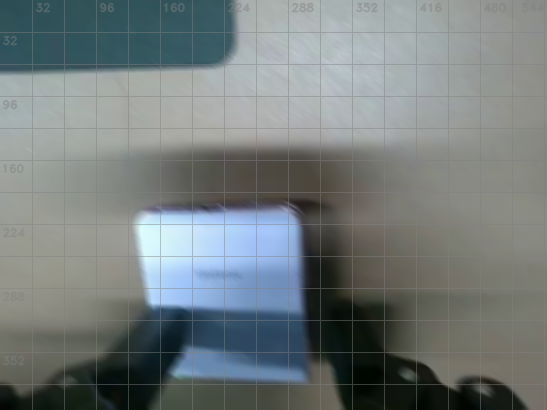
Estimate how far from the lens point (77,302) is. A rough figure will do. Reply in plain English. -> It's roughly 18cm from the lens.
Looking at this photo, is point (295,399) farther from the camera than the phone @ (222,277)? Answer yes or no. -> Yes
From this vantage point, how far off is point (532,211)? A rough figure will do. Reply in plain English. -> Close to 14cm.
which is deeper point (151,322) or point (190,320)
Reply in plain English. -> The more distant is point (190,320).
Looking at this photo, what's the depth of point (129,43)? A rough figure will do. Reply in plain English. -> 14cm or so.
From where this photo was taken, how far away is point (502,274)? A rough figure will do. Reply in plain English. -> Looks like 15cm.
